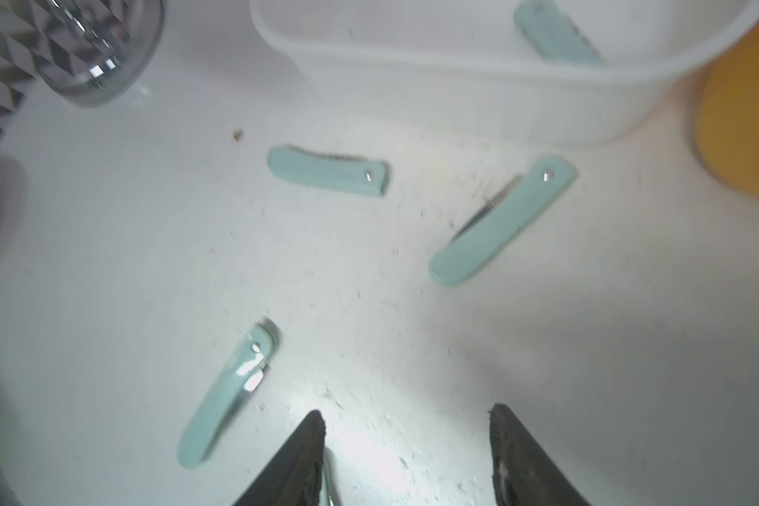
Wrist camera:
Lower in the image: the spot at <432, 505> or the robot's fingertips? The spot at <432, 505>
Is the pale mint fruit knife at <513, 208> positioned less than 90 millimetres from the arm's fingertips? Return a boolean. False
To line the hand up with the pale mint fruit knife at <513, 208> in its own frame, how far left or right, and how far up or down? 77 millimetres to the right, 36 millimetres up
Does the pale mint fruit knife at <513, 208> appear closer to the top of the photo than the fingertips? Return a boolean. True
